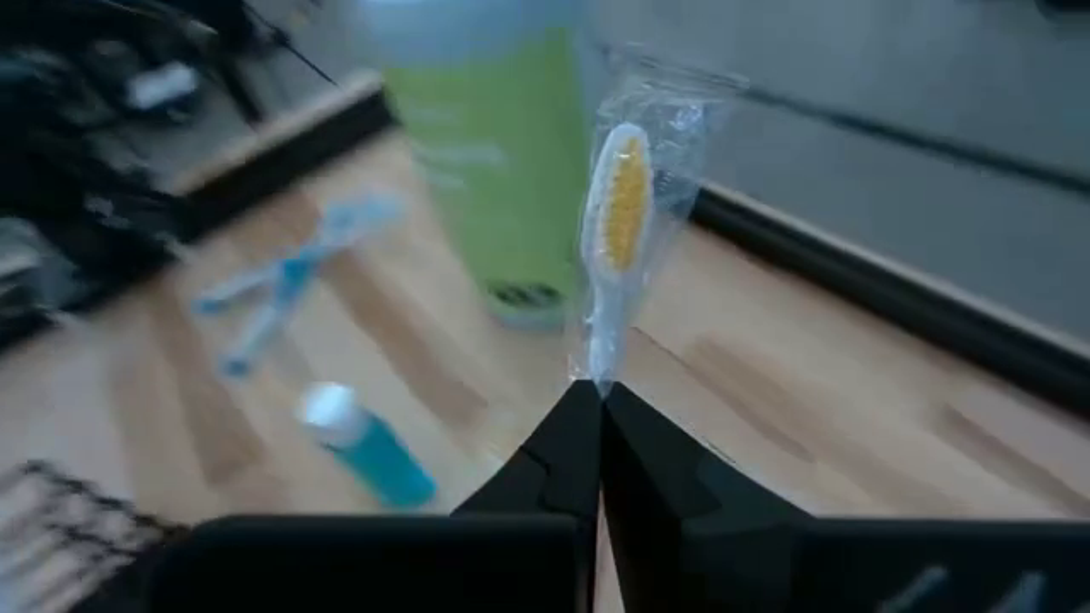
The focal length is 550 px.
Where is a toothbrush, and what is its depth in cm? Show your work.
Location: (619, 211)
Edge pixels: (582, 253), (640, 264)
Span in the image = √((640 − 582)² + (264 − 253)²) = 59 px
Real span ≈ 1.2 cm
Distance = focal length × real span / span in the image = 550 × 1.2 / 59 = 11.2 cm
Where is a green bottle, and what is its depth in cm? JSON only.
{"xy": [479, 57], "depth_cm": 23.2}
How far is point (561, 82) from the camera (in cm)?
25.2
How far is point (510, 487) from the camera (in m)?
0.06
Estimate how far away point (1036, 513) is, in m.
0.24
